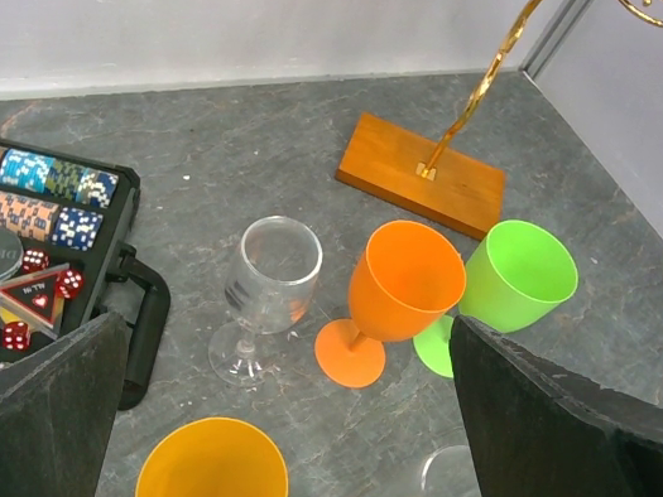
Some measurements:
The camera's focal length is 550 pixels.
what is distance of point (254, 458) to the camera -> 12.8 inches
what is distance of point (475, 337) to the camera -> 5.1 inches
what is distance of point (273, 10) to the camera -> 27.7 inches
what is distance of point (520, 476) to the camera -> 4.1 inches
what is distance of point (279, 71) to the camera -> 30.6 inches
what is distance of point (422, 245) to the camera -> 18.1 inches
